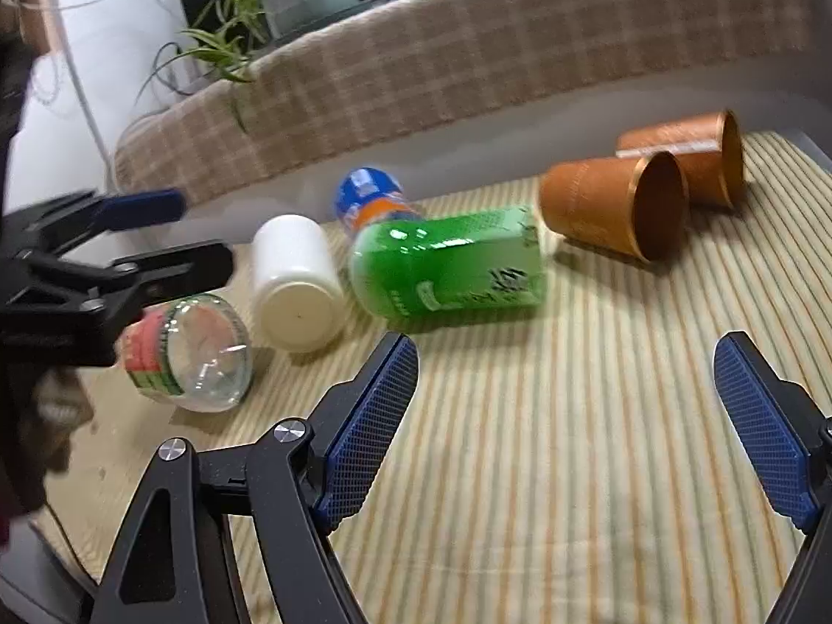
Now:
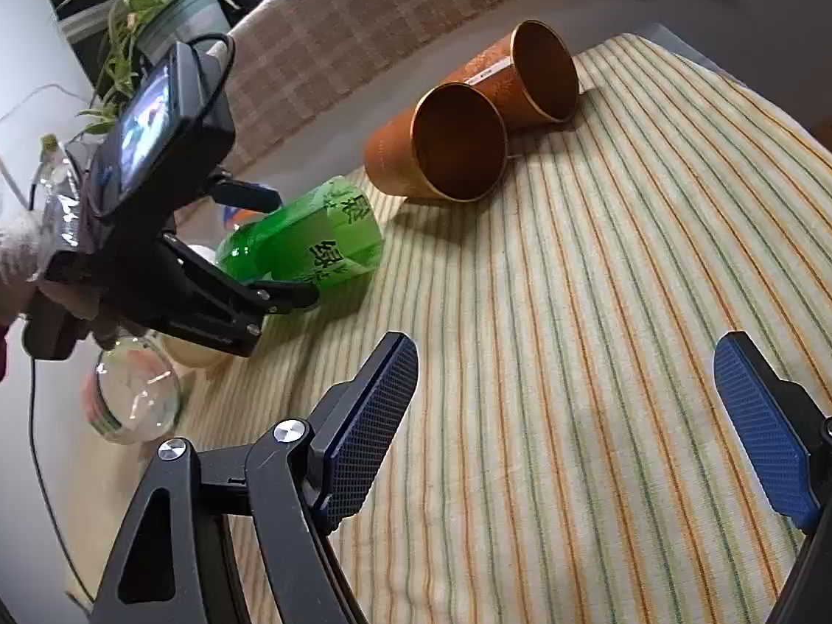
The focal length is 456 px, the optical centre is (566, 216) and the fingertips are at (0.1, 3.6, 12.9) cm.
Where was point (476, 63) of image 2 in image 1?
[672, 134]
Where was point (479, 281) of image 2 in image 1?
[672, 343]
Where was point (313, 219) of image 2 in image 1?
[503, 244]
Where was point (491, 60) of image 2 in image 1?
[692, 137]
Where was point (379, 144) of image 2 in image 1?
[571, 183]
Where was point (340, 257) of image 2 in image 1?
[524, 288]
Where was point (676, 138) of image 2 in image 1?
out of view
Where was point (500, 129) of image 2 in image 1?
[684, 201]
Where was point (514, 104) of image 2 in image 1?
[706, 184]
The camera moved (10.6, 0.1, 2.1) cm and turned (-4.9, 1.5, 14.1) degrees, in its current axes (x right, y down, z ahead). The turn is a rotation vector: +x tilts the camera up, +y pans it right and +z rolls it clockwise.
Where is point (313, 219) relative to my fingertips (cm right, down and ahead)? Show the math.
Match in image 1: (503, 244)
Lens distortion: too large to triangulate
Depth: about 23.1 cm
Right of the camera: about -14.4 cm
Down from the camera: about 0.2 cm
From the fingertips = (right, down, depth) - fingertips = (-14.4, 0.2, 23.1) - (0.1, 3.6, 12.9) = (-14.5, -3.4, 10.2) cm
Would closing now pinch that exact spot? no
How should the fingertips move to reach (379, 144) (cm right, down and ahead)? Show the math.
Match in image 1: (571, 183)
Lens distortion: too large to triangulate
Depth: about 27.0 cm
Right of the camera: about -11.9 cm
Down from the camera: about -4.6 cm
From the fingertips = (right, down, depth) - fingertips = (-11.9, -4.6, 27.0) - (0.1, 3.6, 12.9) = (-12.0, -8.2, 14.1) cm
Would closing now pinch that exact spot? no
